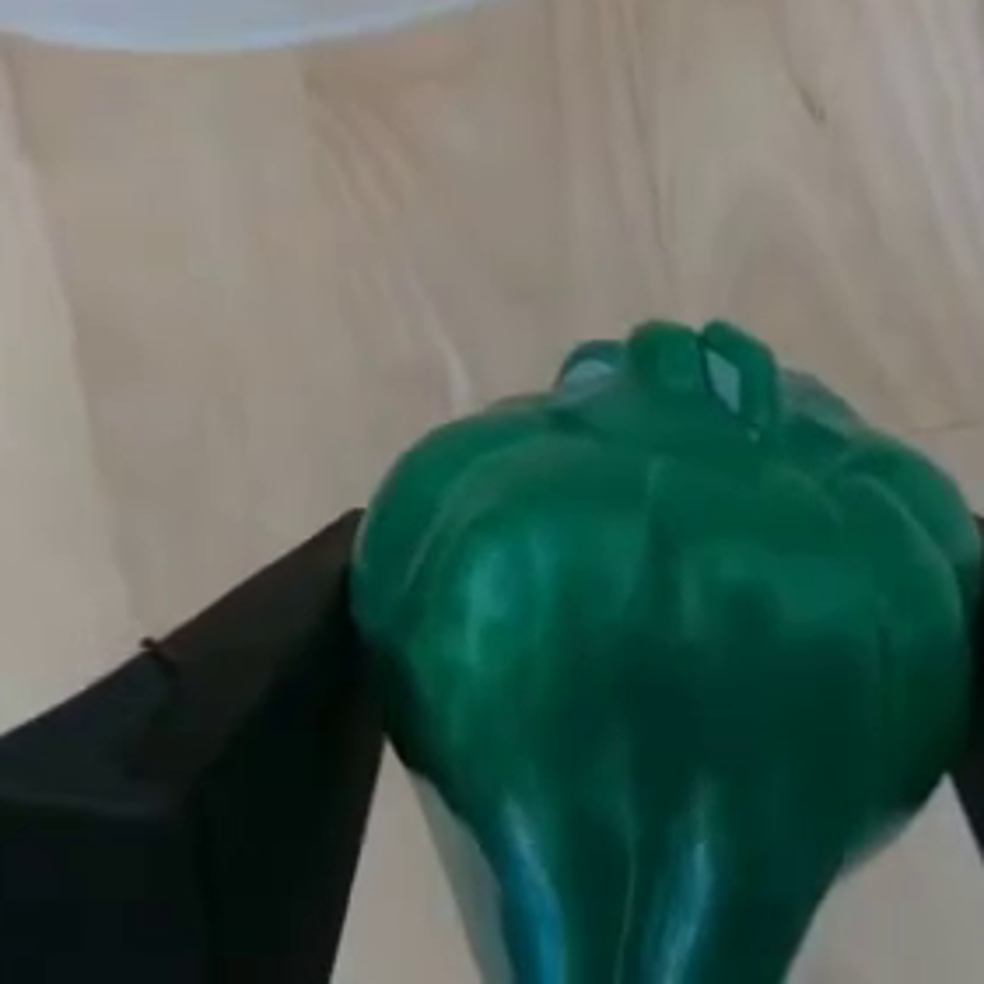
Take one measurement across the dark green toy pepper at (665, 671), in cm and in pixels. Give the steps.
Real span ~ 4.5 cm
Opposite edges: (434, 789), (971, 516)
Apparent span = sqrt((971 - 434)**2 + (789 - 516)**2) = 602 px
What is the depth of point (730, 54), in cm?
15.5
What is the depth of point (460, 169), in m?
0.164
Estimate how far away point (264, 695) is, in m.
0.067
